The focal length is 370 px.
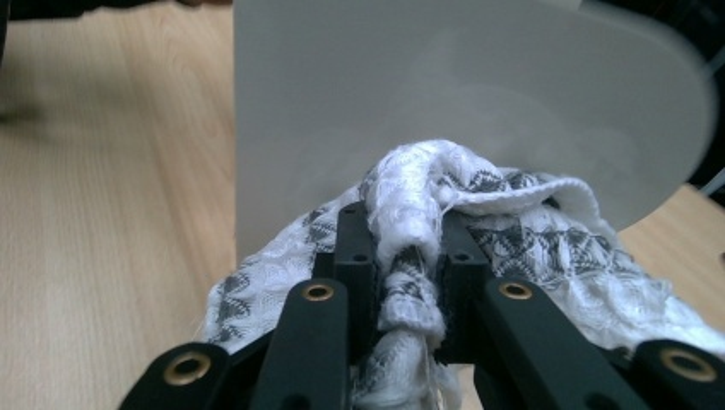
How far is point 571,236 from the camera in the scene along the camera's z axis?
0.098 meters

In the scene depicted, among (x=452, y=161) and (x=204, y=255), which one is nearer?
(x=452, y=161)

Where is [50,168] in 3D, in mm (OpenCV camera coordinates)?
(-189, -22, 224)

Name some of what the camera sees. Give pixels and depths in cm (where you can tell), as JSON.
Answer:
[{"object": "bunched cloth", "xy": [513, 231], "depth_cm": 10.1}, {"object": "broad white fin", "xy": [428, 77]}]

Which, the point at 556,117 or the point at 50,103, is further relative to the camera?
the point at 50,103

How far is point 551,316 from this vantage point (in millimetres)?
61

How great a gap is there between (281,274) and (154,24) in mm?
384

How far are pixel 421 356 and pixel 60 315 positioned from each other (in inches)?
7.17

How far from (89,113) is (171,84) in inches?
2.68

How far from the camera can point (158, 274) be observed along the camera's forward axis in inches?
7.70

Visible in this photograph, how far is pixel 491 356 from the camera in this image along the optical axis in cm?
6.7

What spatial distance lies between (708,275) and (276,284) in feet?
1.269

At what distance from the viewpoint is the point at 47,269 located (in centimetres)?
18.4

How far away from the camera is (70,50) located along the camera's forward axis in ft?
1.007

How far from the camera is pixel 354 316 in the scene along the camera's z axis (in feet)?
0.245

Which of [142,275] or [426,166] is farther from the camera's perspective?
[142,275]

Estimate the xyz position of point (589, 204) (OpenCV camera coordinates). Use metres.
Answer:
(0.066, 0.000, 0.108)

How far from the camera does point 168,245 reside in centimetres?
20.8
